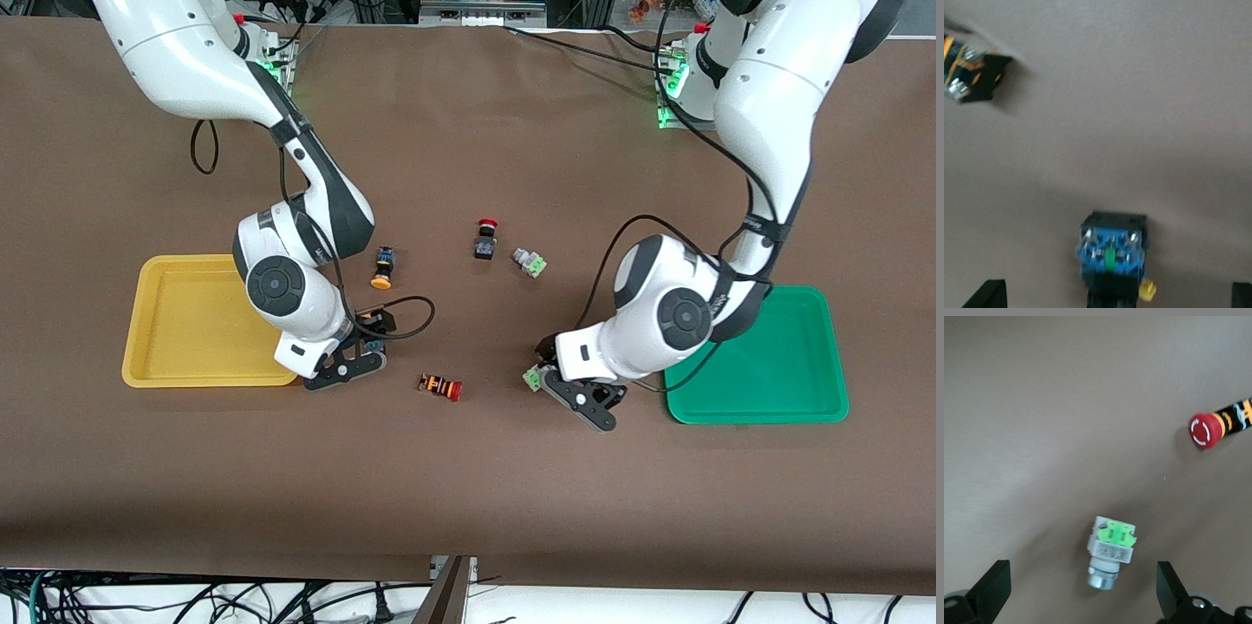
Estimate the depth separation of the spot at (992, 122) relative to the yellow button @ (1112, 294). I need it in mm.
30 mm
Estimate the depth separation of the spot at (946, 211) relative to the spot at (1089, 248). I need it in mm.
51 mm
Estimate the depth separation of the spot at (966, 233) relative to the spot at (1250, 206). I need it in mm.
44 mm
